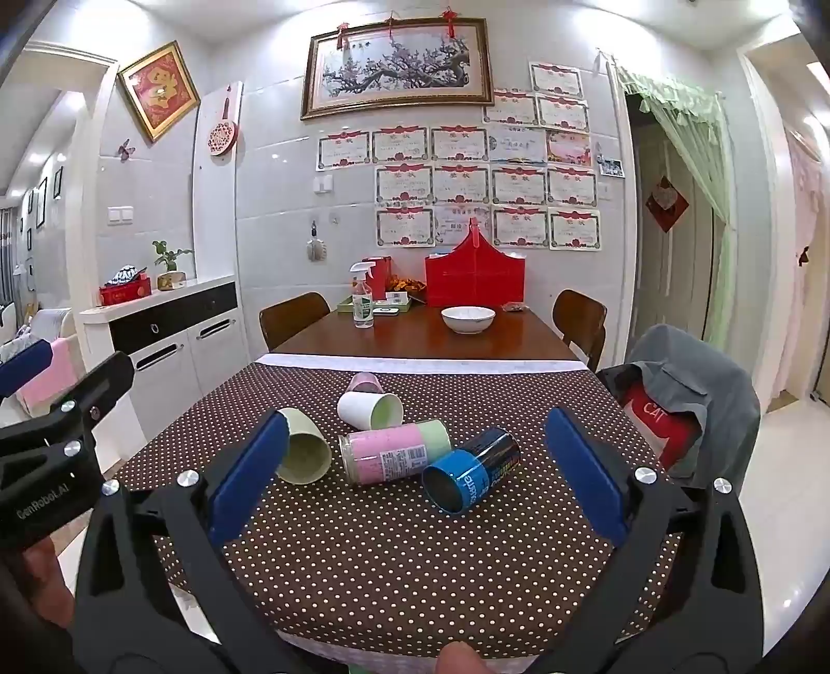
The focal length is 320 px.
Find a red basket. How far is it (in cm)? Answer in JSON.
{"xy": [476, 275], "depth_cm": 129.2}
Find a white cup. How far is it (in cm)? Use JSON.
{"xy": [361, 410], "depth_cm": 45.6}
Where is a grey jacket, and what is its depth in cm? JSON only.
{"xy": [684, 373], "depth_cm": 55.9}
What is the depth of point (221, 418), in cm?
49.2
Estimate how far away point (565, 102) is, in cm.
119.6
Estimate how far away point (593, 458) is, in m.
0.08
